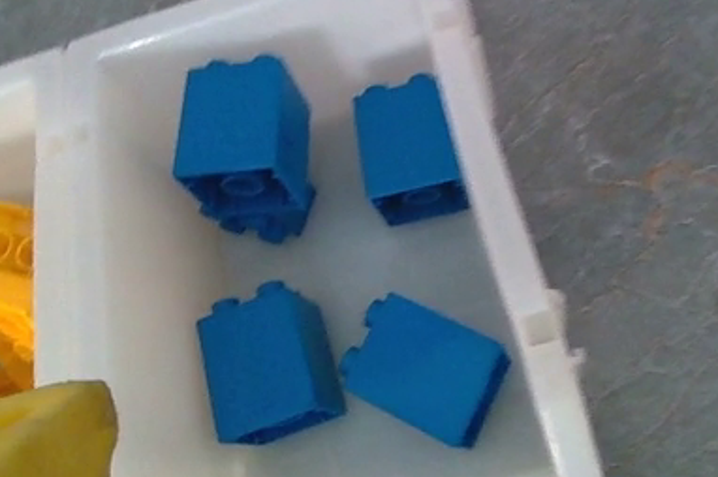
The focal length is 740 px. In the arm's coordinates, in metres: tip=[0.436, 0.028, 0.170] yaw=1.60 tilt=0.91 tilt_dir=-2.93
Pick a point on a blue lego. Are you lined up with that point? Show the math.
Blue lego: at (421, 365)
Going straight down, the gripper lands at: (546, 456)
Gap right in the image ≈ -0.031 m
Gap up in the image ≈ 0.024 m
Image right, in the arm's axes = (cos(yaw), sin(yaw)) = (cos(1.60), sin(1.60)) = (-0.029, 1.000)
Image up, in the arm's axes = (-sin(yaw), cos(yaw)) = (-1.000, -0.029)
Move = gap right × image right + gap up × image up = -0.031 × (-0.029, 1.000) + 0.024 × (-1.000, -0.029) = (-0.023, -0.032) m
New position = tip + move = (0.436, 0.028) + (-0.023, -0.032) = (0.413, -0.004) m
Distance to move = √((-0.023)² + (-0.032)²) = 0.039 m
Lined up (within 0.02 m)? 0.039 ≥ 0.02, so no
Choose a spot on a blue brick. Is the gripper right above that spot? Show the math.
Blue brick: at (405, 147)
Going straight down, the gripper lands at: (546, 456)
Gap right in the image ≈ -0.037 m
Gap up in the image ≈ 0.094 m
Image right, in the arm's axes = (cos(yaw), sin(yaw)) = (cos(1.60), sin(1.60)) = (-0.029, 1.000)
Image up, in the arm's axes = (-sin(yaw), cos(yaw)) = (-1.000, -0.029)
Move = gap right × image right + gap up × image up = -0.037 × (-0.029, 1.000) + 0.094 × (-1.000, -0.029) = (-0.093, -0.040) m
New position = tip + move = (0.436, 0.028) + (-0.093, -0.040) = (0.343, -0.012) m
Distance to move = √((-0.093)² + (-0.040)²) = 0.101 m
Lined up (within 0.02 m)? 0.101 ≥ 0.02, so no
